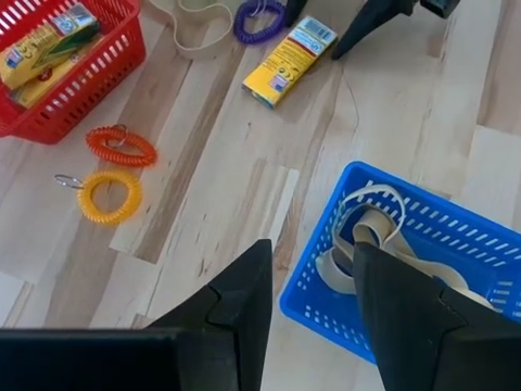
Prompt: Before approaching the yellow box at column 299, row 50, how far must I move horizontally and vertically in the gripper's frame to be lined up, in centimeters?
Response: In the gripper frame, pointing the fingers straight at the yellow box at column 299, row 50 calls for a shift of 0.8 cm to the right and 7.3 cm up.

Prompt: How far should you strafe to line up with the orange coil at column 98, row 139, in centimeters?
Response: Should be 17.1 cm to the left.

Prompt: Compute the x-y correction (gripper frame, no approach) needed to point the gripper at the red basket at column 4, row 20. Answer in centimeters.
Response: The in-plane displacement from the gripper axis to the red basket at column 4, row 20 amounts to 25.5 cm to the left and 9.9 cm up.

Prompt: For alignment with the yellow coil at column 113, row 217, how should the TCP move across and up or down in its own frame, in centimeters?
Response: In the tool frame, pointing the fingers straight at the yellow coil at column 113, row 217 calls for a shift of 14.9 cm to the left and 6.1 cm down.

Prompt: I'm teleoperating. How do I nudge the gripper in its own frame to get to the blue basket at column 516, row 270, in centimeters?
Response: Move the gripper 15.9 cm to the right, 7.8 cm down and 12.0 cm forward.

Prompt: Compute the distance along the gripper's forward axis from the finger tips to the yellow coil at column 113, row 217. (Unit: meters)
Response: 0.174 m along the approach axis.

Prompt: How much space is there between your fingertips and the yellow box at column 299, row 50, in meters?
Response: roughly 0.258 m

